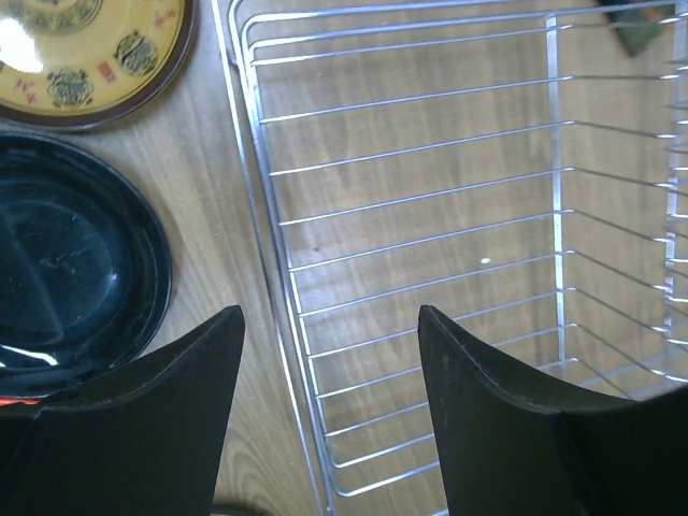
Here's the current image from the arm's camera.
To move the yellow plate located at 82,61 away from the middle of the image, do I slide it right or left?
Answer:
left
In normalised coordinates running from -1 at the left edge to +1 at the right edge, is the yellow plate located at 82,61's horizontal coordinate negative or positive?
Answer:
negative
